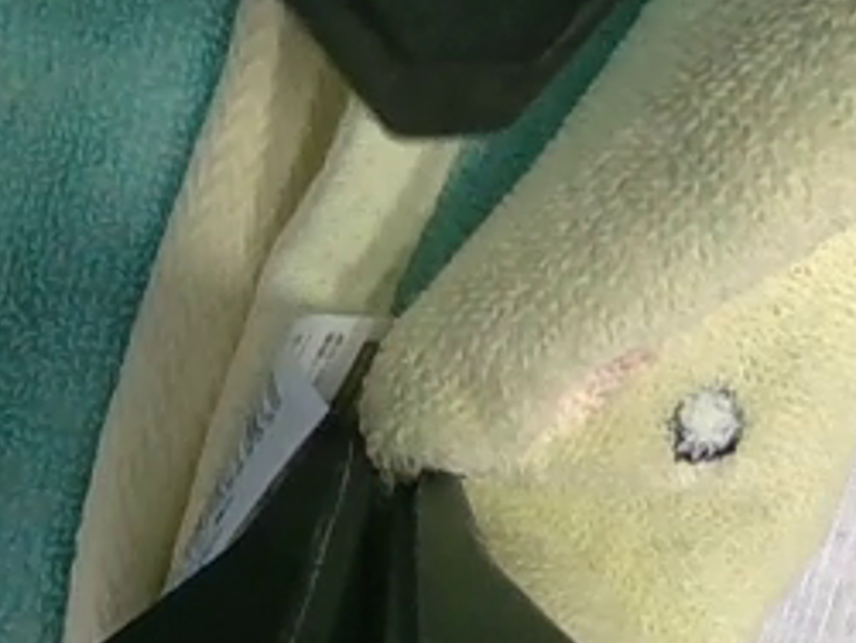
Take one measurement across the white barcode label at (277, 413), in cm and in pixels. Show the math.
True size ≈ 2.9 cm
Edge pixels: (185, 545), (347, 316)
Apparent size = √((347 - 185)² + (545 - 316)²) = 281 px
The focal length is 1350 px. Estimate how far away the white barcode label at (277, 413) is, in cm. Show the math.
Distance from the camera = focal length · true size / apparent size = 1350 · 2.9 / 281 = 13.9 cm
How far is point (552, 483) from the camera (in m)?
0.14
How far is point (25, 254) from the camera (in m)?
0.13
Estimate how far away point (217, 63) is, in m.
0.14
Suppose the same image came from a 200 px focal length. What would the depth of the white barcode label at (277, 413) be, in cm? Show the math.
Distance from the camera = focal length · true size / apparent size = 200 · 2.9 / 281 = 2.1 cm
